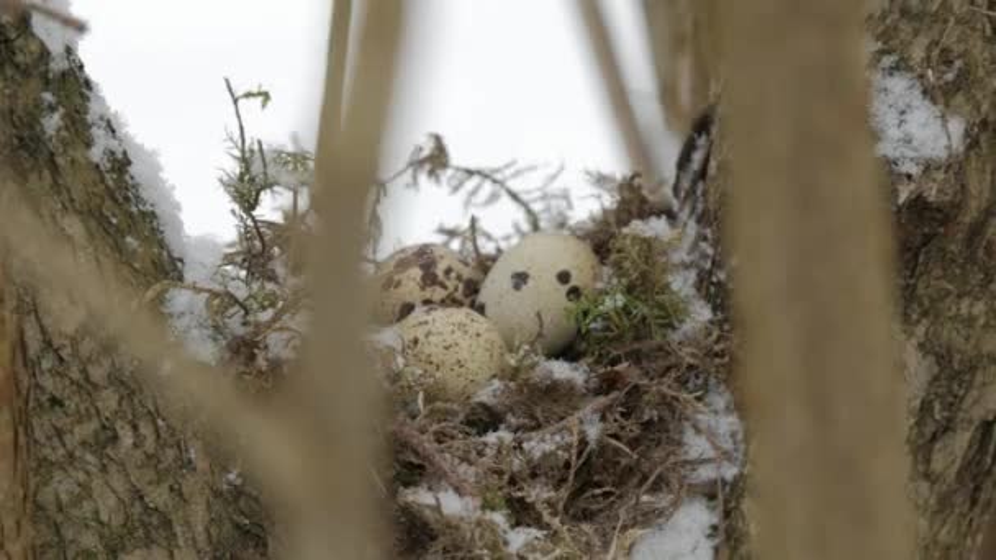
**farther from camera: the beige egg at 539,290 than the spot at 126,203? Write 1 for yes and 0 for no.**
1

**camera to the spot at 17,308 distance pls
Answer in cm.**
About 41.1cm.

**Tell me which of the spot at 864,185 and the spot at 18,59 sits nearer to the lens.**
The spot at 864,185.

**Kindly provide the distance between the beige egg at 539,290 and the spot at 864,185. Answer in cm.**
About 26.6cm.

